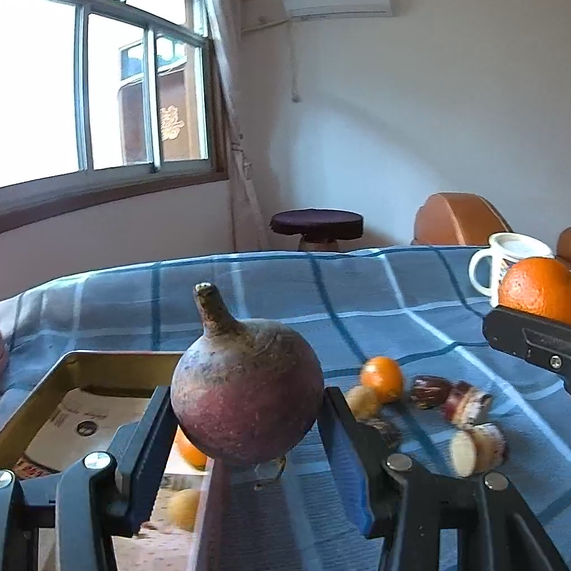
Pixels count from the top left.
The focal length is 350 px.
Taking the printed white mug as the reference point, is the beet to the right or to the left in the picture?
left
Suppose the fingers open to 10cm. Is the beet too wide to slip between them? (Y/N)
N
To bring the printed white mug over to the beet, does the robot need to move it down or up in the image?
down
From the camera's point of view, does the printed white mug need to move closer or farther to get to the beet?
closer
